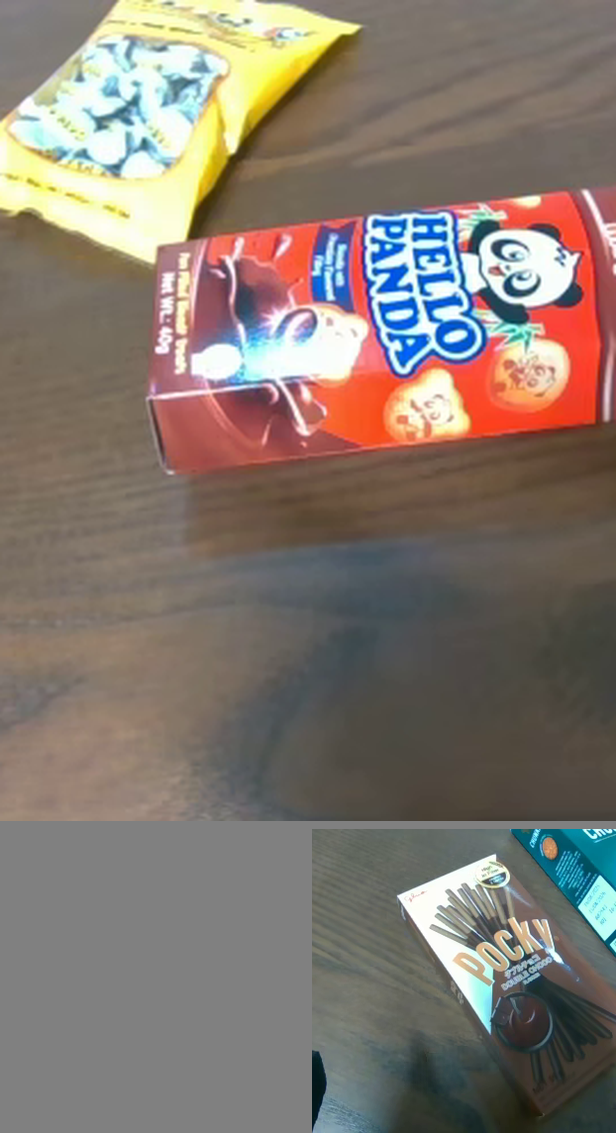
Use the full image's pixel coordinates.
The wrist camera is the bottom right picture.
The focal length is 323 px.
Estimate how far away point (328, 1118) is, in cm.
15.7
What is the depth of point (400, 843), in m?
0.255
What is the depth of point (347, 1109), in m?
0.160
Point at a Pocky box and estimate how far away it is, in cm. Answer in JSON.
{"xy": [522, 990], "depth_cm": 17.5}
